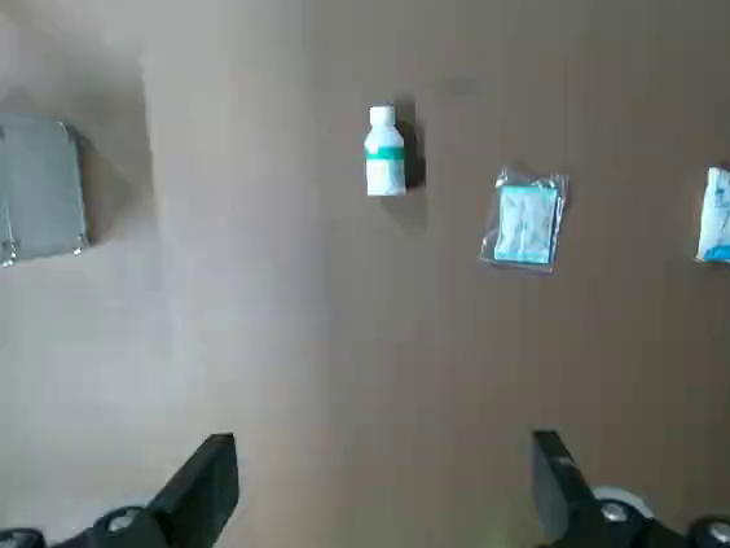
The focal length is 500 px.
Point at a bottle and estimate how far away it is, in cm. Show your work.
Position in the image: (383, 141)
Edge pixels: (381, 106), (386, 194)
Apparent span = sqrt((386 - 381)^2 + (194 - 106)^2) = 88 px
Actual span ≈ 9.9 cm
Distance from the camera = focal length * actual span / apparent span = 500 * 9.9 / 88 = 56.2 cm
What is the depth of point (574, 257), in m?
0.61
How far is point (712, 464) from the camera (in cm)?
63.3
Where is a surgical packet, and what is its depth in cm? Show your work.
Position in the image: (527, 205)
Edge pixels: (515, 265), (532, 174)
Apparent span = sqrt((532 - 515)^2 + (265 - 174)^2) = 93 px
Actual span ≈ 11.2 cm
Distance from the camera = focal length * actual span / apparent span = 500 * 11.2 / 93 = 60.2 cm
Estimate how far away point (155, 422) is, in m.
0.69
